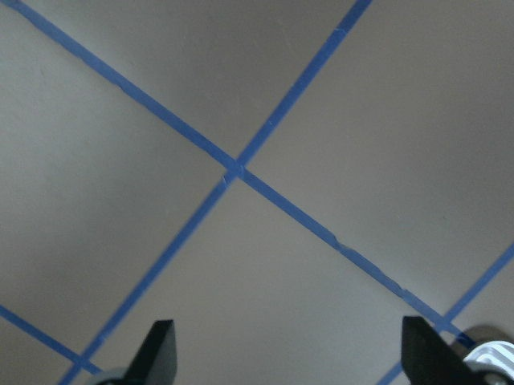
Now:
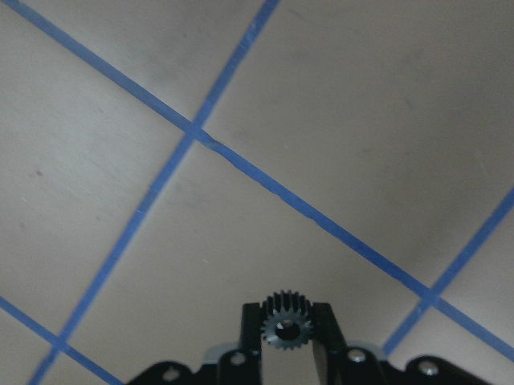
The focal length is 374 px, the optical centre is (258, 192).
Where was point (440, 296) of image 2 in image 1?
[246, 167]
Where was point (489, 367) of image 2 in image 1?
[294, 242]
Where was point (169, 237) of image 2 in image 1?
out of view
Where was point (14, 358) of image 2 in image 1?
out of view
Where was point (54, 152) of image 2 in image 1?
out of view
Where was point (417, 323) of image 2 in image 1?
[224, 196]
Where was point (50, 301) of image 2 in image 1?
out of view
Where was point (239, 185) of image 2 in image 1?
[40, 42]
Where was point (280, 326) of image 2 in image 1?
on the gripper
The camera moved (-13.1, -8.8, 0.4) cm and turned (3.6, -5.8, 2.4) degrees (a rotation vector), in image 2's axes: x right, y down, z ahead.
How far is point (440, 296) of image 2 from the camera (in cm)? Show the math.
Same point in image 1: (246, 167)
Lens distortion: small
Without the rotation = (246, 167) rotated by (-3.6, 5.8, -2.4) degrees = (283, 190)
Shift in x = 283 − 440 = -157 px
Pixels from centre = 283 − 258 = 25 px
Depth = (focal length × move right − pixels from centre × move ahead) / shift = (374 × (-13.1) − 25 × 0.4) / (-157) = (-4899.4 − 10) / (-157) = -4909.4 / (-157) = 31.3 cm
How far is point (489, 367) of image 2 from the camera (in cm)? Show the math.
Same point in image 1: (294, 242)
Lens distortion: small
Without the rotation = (294, 242) rotated by (-3.6, 5.8, -2.4) degrees = (336, 265)
Shift in x = 336 − 489 = -153 px
Pixels from centre = 336 − 258 = 78 px
Depth = (focal length × move right − pixels from centre × move ahead) / shift = (374 × (-13.1) − 78 × 0.4) / (-153) = (-4899.4 − 31.2) / (-153) = -4930.6 / (-153) = 32.2 cm
